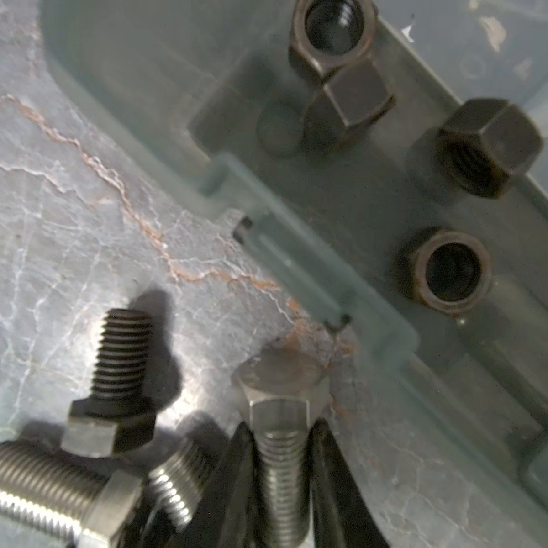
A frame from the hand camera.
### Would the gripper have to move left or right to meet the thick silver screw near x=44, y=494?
Left.

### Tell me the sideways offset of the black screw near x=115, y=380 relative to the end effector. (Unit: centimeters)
4.3 cm to the left.

